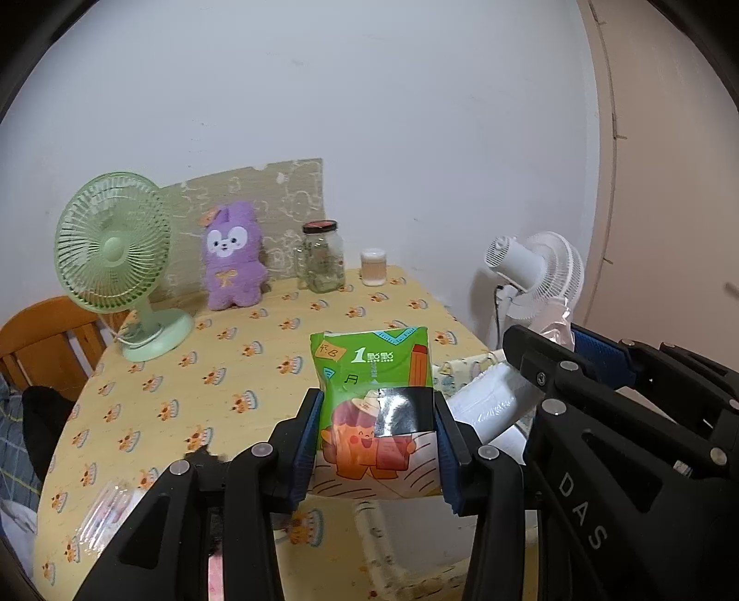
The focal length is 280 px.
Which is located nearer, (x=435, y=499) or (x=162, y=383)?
(x=435, y=499)

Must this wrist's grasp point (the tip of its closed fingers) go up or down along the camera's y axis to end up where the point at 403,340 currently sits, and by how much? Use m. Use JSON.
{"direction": "up", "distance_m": 0.028}

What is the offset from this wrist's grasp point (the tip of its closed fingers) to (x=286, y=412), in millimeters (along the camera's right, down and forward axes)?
(-101, 69, 180)

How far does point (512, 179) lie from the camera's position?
2.319 ft

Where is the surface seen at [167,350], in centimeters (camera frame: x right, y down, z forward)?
(-36.6, 4.9, 41.0)

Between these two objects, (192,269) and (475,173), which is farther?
(475,173)

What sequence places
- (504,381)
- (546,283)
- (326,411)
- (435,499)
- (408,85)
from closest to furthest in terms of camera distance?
(326,411), (504,381), (435,499), (408,85), (546,283)

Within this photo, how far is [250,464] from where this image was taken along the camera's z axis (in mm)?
65

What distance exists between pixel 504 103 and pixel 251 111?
26.82 inches

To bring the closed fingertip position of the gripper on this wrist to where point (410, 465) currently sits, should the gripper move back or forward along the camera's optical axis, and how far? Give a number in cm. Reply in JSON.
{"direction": "back", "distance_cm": 4.3}

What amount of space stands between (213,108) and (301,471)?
2.249 ft

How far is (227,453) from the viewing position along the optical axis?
0.254 metres

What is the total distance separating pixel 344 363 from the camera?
0.350 feet

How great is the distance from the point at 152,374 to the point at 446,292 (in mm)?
770

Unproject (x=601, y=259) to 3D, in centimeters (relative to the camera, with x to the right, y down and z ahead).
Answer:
(91.8, -25.4, 84.4)

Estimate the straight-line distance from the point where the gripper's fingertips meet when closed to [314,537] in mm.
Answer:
161

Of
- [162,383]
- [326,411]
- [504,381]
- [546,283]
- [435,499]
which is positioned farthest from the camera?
[546,283]

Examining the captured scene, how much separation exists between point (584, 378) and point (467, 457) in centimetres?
4.4

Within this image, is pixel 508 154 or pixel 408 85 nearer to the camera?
pixel 408 85

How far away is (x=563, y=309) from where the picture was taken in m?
0.113

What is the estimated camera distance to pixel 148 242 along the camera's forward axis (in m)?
0.316

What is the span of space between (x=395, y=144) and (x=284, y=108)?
274mm

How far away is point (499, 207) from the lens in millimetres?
743

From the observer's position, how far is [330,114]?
502mm

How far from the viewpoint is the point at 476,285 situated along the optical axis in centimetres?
85.7

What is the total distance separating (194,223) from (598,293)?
1.386m

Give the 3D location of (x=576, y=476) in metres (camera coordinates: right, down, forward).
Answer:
(0.042, 0.031, 0.040)
